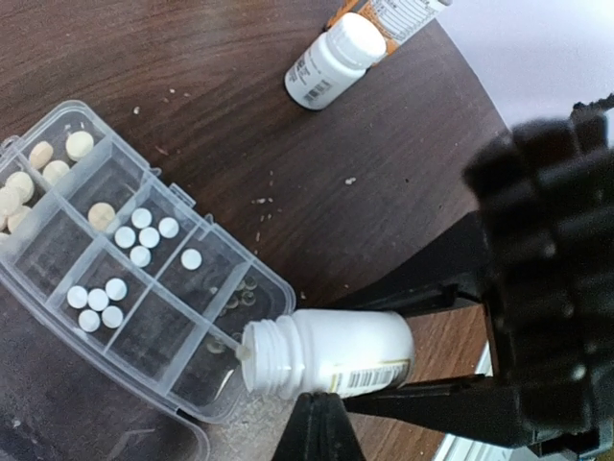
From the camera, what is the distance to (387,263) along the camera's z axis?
0.19 metres

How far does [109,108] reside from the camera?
0.12 metres

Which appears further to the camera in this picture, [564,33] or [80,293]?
[564,33]

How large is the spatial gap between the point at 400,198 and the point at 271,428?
163mm

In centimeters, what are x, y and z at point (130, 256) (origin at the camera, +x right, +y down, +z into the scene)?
(-7.2, 0.6, 11.2)

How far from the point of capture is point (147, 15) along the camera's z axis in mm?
136

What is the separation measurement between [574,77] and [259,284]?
524mm

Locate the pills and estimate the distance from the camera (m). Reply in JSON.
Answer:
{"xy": [146, 232], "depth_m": 0.117}

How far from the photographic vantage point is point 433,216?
23.2cm

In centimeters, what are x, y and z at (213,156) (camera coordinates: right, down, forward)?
(-4.9, -4.0, 14.5)

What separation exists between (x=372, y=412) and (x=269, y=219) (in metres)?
0.10

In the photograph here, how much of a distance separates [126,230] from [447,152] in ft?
0.86

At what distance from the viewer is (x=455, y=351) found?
214 mm

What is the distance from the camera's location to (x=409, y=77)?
0.883ft

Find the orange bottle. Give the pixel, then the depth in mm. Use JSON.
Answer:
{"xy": [388, 20], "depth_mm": 178}

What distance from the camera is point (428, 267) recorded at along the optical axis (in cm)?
10.4

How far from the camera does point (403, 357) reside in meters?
0.10

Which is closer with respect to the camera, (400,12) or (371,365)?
(371,365)

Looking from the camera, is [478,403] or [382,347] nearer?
[478,403]
